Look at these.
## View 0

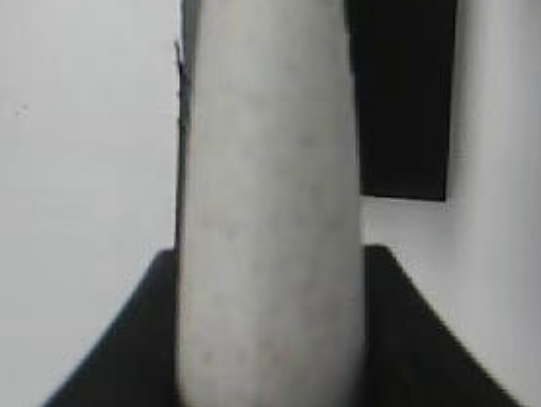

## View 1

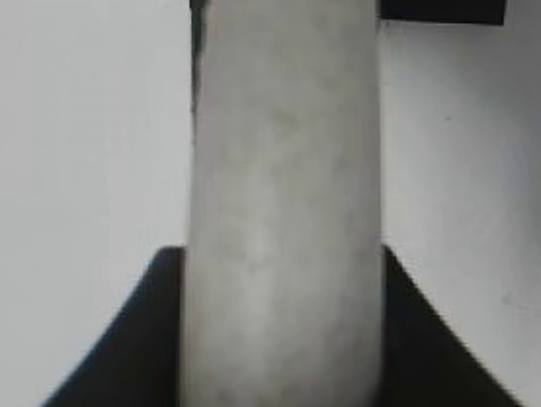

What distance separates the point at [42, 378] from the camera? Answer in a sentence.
The point at [42, 378] has a depth from the camera of 0.306 meters.
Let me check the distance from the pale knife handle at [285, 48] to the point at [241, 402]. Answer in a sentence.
The direct distance between the pale knife handle at [285, 48] and the point at [241, 402] works out to 0.030 meters.
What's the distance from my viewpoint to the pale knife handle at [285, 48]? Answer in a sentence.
The camera depth at the pale knife handle at [285, 48] is 0.082 meters.
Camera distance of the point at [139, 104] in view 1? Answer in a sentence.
The image puts the point at [139, 104] in view 1 at a depth of 0.259 meters.
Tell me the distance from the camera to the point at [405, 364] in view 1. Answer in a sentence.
The camera depth at the point at [405, 364] in view 1 is 0.091 meters.
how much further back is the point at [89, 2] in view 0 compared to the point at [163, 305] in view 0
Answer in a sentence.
Behind the point at [163, 305] in view 0, at a greater camera distance, sits the point at [89, 2] in view 0, by 0.205 meters.
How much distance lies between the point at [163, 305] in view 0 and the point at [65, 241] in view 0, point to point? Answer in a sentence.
From the point at [163, 305] in view 0 to the point at [65, 241] in view 0 it is 0.230 meters.
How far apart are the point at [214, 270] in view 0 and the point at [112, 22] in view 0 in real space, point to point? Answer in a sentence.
The distance from the point at [214, 270] in view 0 to the point at [112, 22] in view 0 is 0.231 meters.
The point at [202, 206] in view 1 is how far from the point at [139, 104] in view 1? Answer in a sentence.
The straight-line distance between the point at [139, 104] in view 1 and the point at [202, 206] in view 1 is 0.177 meters.
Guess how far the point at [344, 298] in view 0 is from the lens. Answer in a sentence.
Seen from the camera, the point at [344, 298] in view 0 lies at a depth of 0.092 meters.
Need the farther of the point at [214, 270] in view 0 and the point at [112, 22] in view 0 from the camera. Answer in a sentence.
Given the point at [214, 270] in view 0 and the point at [112, 22] in view 0, the farther one from the lens is the point at [112, 22] in view 0.
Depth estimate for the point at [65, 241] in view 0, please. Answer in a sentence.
The estimated depth of the point at [65, 241] in view 0 from the camera is 0.325 meters.
